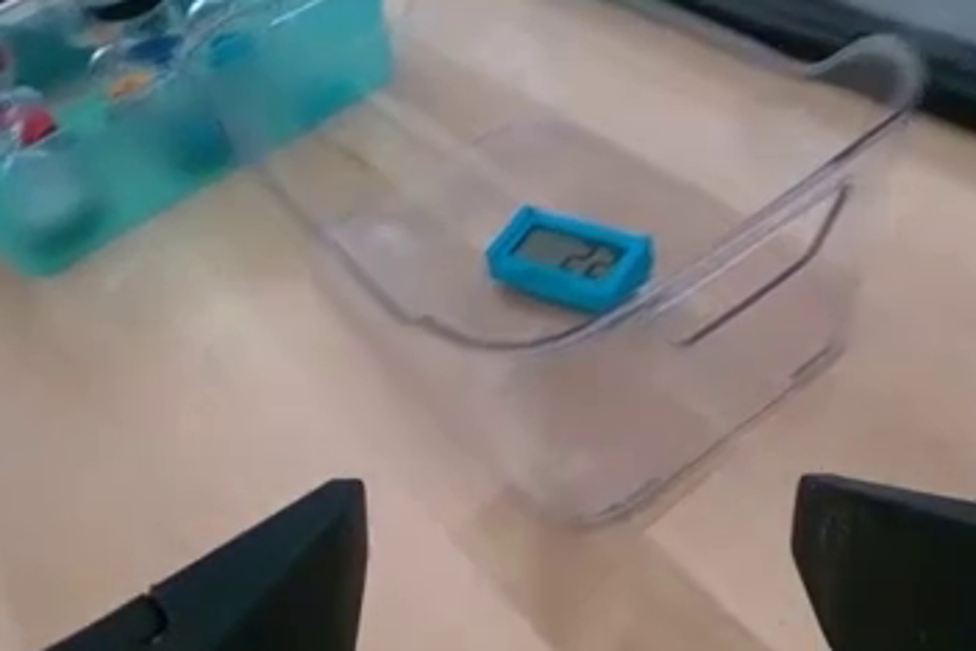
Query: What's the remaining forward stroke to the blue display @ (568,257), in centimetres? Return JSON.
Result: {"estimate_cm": 27.3}
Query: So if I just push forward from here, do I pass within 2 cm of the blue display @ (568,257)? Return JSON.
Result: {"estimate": false}
